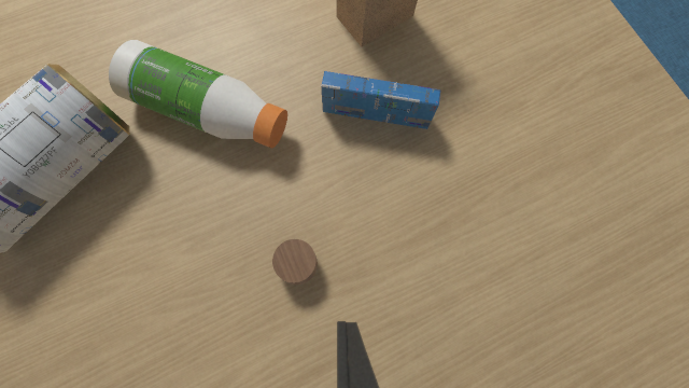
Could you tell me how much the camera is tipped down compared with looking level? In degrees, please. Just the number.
74
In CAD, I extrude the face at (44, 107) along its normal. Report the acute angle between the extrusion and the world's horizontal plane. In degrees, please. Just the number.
76
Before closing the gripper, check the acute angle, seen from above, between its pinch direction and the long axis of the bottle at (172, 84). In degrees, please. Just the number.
24
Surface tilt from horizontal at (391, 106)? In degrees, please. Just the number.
90
